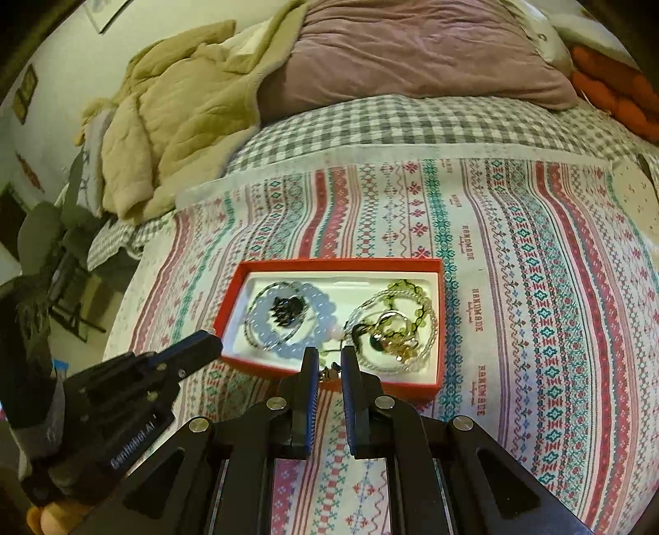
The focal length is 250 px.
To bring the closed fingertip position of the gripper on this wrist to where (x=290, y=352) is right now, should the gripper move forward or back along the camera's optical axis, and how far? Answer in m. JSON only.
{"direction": "forward", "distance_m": 0.051}

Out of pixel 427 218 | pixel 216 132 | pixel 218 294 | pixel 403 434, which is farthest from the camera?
pixel 216 132

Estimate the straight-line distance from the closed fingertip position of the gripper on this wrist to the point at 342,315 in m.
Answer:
0.063

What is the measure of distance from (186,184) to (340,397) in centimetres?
46.1

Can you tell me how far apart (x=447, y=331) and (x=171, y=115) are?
798 millimetres

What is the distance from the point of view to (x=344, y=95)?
1.391 feet

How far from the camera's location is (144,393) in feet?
0.321

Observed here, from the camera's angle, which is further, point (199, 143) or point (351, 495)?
point (199, 143)

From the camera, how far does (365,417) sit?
74 millimetres

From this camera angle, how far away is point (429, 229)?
0.239 m

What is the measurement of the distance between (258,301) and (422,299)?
0.440ft

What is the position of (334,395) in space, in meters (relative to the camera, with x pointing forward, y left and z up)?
(0.192, -0.003, -0.086)

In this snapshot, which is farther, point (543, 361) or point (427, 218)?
point (427, 218)

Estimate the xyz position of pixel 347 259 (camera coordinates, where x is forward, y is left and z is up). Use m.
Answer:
(0.192, -0.012, 0.022)

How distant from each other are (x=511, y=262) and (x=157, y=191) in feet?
2.248

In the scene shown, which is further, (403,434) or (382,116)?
(382,116)

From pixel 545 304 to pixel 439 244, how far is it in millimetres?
122

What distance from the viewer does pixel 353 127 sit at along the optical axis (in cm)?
33.2

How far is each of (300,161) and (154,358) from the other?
1.027 feet

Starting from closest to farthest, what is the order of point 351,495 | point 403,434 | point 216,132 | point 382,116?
point 403,434
point 351,495
point 382,116
point 216,132

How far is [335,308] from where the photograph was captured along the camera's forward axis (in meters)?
0.194

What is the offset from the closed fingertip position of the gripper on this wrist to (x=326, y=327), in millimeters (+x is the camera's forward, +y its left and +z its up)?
(55, 4, 8)

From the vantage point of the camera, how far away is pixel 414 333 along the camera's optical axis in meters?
0.165

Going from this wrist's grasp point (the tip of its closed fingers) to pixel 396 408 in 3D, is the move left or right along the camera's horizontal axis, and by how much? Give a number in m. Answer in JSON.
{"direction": "right", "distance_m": 0.021}

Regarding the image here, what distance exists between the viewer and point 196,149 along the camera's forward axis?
0.474 metres

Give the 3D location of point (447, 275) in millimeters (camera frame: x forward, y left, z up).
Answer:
(216, -108, 13)

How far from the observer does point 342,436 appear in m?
0.172
